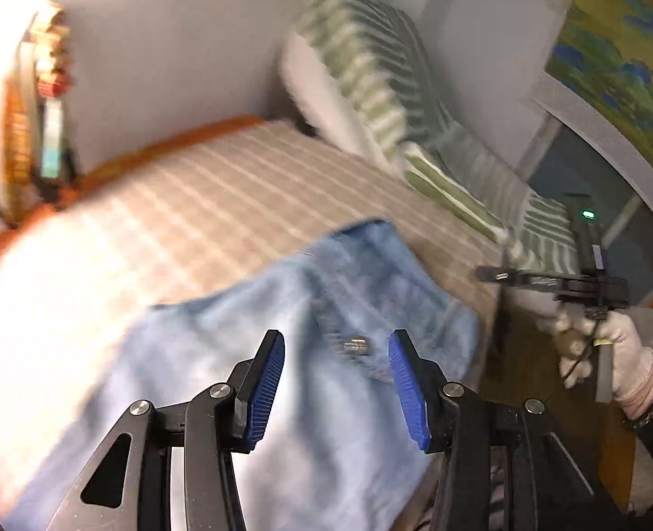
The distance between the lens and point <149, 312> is 21.9 centimeters.
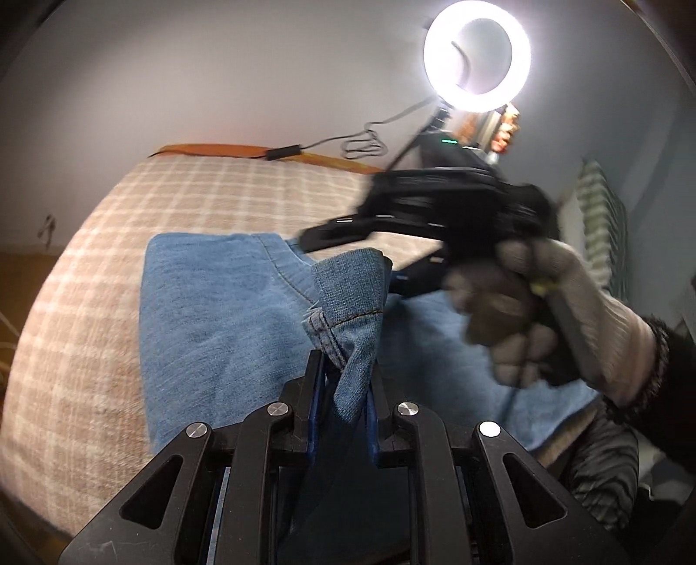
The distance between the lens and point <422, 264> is 16.6 centimeters.
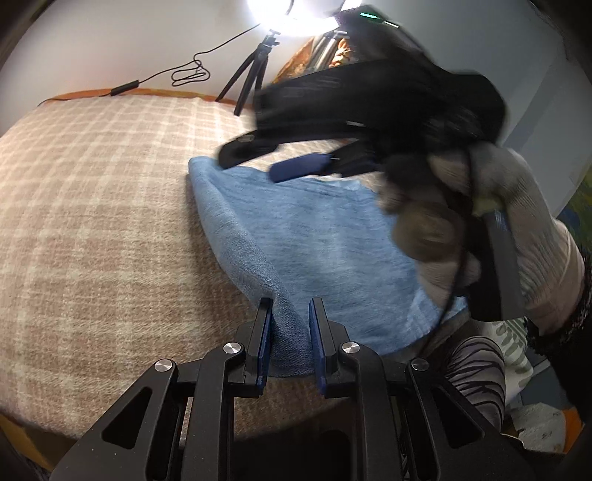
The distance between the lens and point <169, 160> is 23.7 centimeters.
